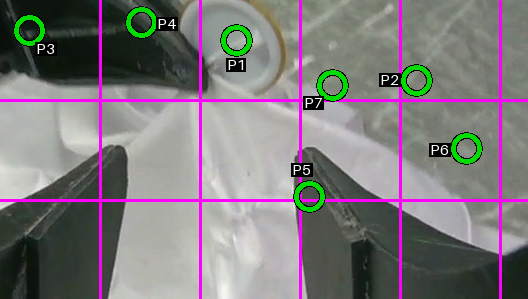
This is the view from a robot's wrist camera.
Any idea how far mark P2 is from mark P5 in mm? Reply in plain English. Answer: 380 millimetres or so.
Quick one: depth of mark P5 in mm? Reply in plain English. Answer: Looks like 126 millimetres.
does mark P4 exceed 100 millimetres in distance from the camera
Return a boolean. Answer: true
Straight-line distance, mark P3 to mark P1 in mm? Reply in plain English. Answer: I'd say 88 millimetres.
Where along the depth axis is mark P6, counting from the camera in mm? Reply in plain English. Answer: I'd estimate 434 millimetres.
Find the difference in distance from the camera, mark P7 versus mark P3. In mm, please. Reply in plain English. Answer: 267 millimetres, approximately.
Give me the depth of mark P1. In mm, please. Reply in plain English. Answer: It's about 188 millimetres away.
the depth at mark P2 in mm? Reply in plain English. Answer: It's about 478 millimetres away.
